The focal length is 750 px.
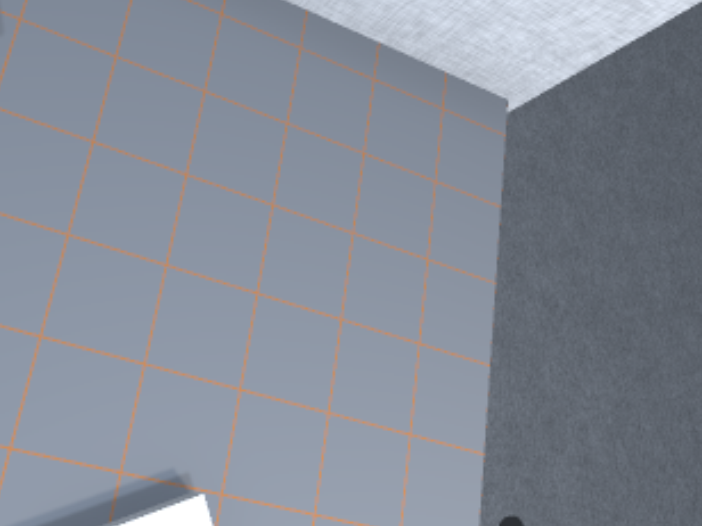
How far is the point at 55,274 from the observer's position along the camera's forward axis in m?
0.369

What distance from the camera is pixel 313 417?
0.431 meters

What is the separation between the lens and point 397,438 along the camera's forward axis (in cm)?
45.9

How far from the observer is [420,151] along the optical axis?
52.4cm

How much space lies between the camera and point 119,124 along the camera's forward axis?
16.10 inches

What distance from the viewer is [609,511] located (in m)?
1.681

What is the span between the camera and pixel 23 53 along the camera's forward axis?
1.272 feet
